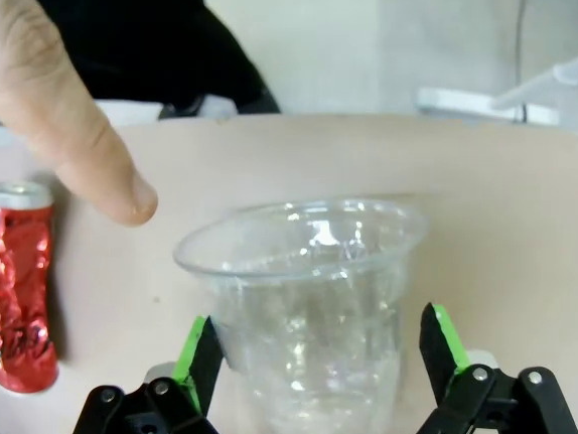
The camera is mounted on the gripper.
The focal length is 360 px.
Which is closer to the camera if you compare point x=544, y=147 and point x=189, y=382?
=> Of point x=189, y=382 and point x=544, y=147, the one nearer the lens is point x=189, y=382.
Which is closer to the camera if you compare point x=519, y=383 and point x=530, y=175?
=> Of point x=530, y=175 and point x=519, y=383, the one nearer the lens is point x=519, y=383.
Which is closer to the camera if you compare point x=57, y=271 and point x=570, y=225?
=> Of point x=570, y=225 and point x=57, y=271, the one nearer the lens is point x=570, y=225.
